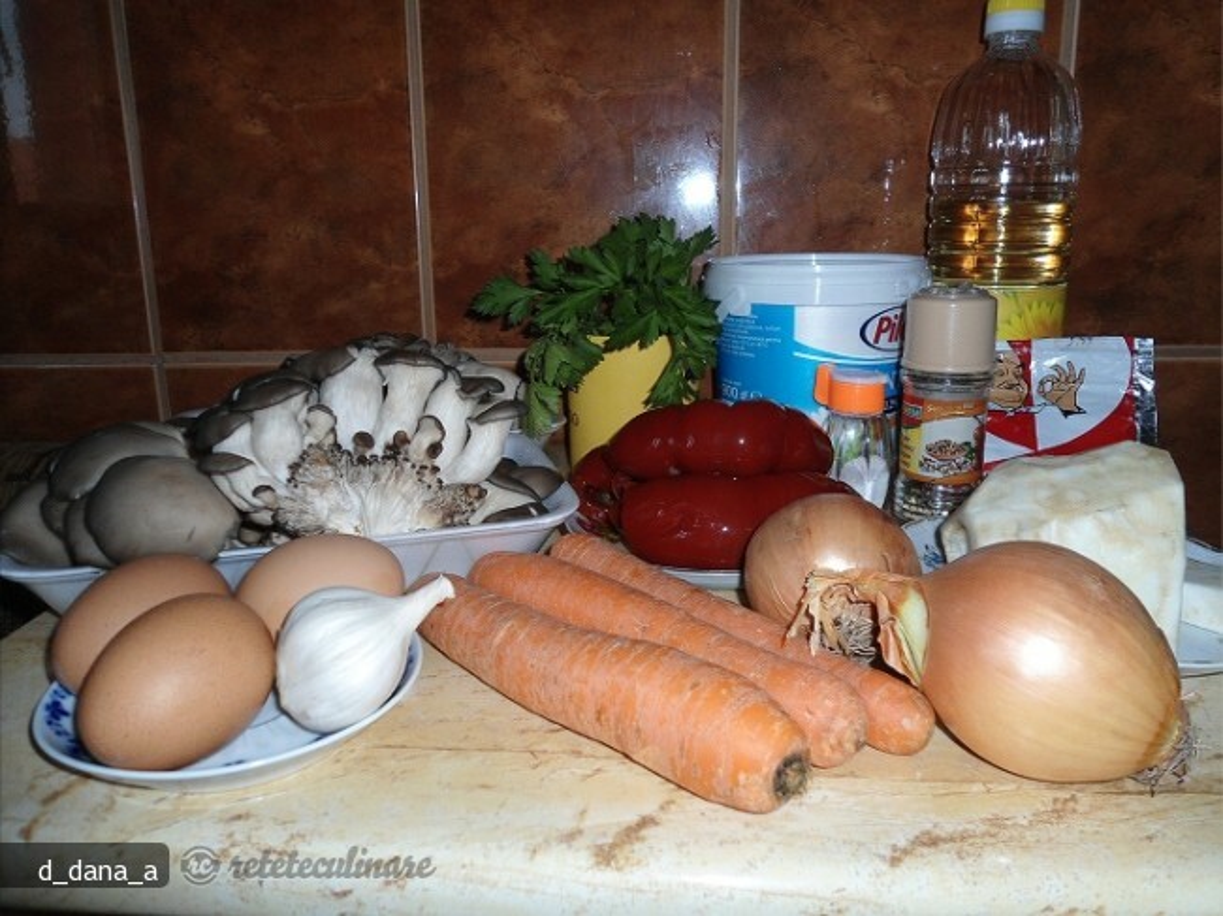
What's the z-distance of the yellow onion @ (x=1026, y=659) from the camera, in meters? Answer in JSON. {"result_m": 0.280}
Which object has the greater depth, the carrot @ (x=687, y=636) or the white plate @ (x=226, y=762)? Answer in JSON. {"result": "carrot"}
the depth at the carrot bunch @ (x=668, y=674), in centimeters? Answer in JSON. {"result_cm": 31.5}
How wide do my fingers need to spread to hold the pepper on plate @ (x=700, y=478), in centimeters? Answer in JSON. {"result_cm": 7.1}
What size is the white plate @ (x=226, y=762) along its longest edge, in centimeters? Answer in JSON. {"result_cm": 10.6}
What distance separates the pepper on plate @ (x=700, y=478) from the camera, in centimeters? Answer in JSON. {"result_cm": 42.7}
